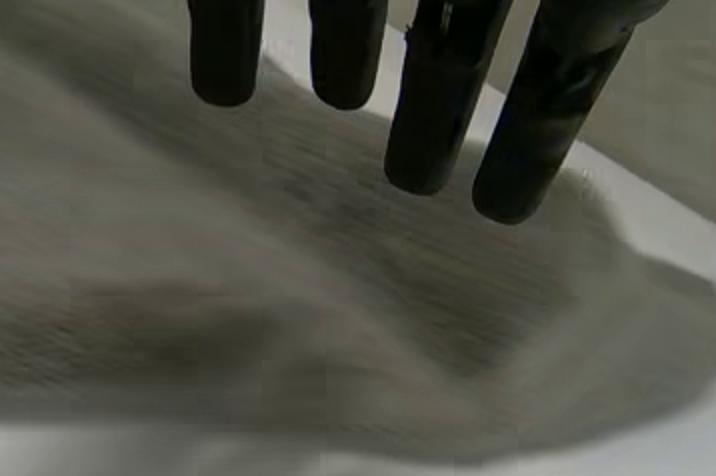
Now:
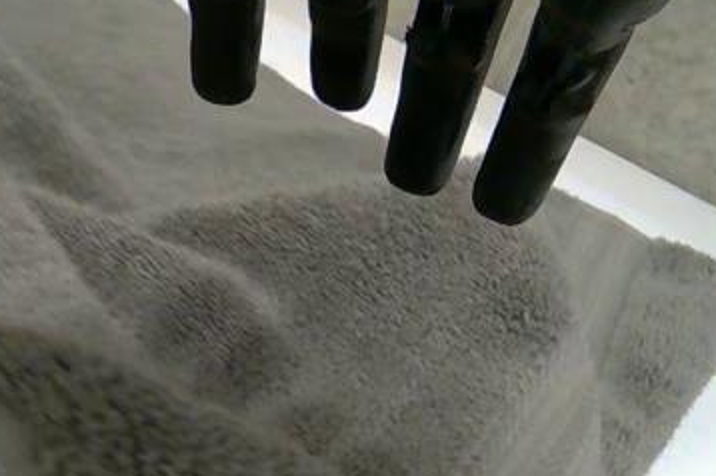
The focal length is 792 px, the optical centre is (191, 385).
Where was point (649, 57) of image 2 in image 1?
[675, 76]
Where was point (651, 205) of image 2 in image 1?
[662, 227]
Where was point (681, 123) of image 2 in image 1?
[703, 145]
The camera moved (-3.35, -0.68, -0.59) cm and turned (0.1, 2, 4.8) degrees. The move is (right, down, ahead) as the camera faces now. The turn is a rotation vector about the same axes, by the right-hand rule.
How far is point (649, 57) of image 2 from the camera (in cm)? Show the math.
Same point in image 1: (675, 76)
Lens distortion: too large to triangulate
Depth by eye ~ 64.8 cm
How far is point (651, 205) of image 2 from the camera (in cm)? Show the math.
Same point in image 1: (662, 227)
Lens distortion: small
Corrected for the turn = (662, 227) rotated by (-0.1, -2, -4.8) degrees = (611, 195)
Disparity in x = 611 - 651 = -40 px
Pixels from centre = 611 - 191 = 420 px
Depth = (focal length * move right - pixels from centre * move ahead) / disparity = (792 * (-3.35) - 420 * (-0.59)) / (-40) = (-2653.2 - (-247.8)) / (-40) = -2405.4 / (-40) = 60.1 cm
